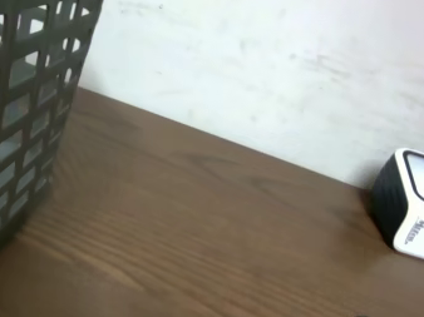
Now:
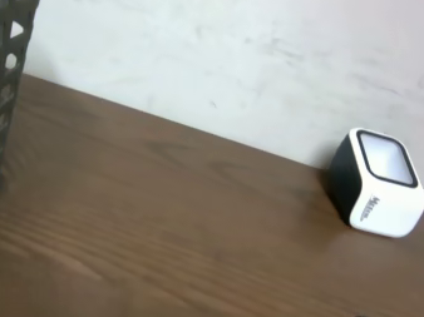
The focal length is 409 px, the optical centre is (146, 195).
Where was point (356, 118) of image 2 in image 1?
[403, 138]
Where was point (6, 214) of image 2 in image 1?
[52, 221]
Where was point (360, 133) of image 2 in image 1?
[407, 154]
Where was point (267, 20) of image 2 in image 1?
[314, 37]
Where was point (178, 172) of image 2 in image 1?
[218, 186]
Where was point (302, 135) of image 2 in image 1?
[345, 154]
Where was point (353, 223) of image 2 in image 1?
[397, 246]
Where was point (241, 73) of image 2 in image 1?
[284, 89]
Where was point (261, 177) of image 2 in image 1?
[301, 194]
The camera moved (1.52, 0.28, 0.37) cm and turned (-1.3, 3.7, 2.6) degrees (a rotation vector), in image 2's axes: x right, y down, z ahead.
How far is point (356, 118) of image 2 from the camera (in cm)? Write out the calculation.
In image 1: (403, 138)
Lens distortion: small
With the camera's turn undone = (403, 138) rotated by (1.3, -3.7, -2.6) degrees = (365, 120)
Shift in x = 365 - 356 = 9 px, too small to triangulate
Depth by eye ≈ 57.8 cm
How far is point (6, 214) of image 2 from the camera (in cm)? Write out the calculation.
In image 1: (52, 221)
Lens distortion: small
With the camera's turn undone = (52, 221) rotated by (1.3, -3.7, -2.6) degrees = (25, 217)
Shift in x = 25 - 6 = 19 px
Pixels from centre = 25 - 146 = -121 px
Depth = (focal length * move right - pixels from centre * move ahead) / shift = (409 * 1.52 - (-121) * 0.37) / 19 = (621.68 - (-44.77)) / 19 = 666.45 / 19 = 35.1 cm
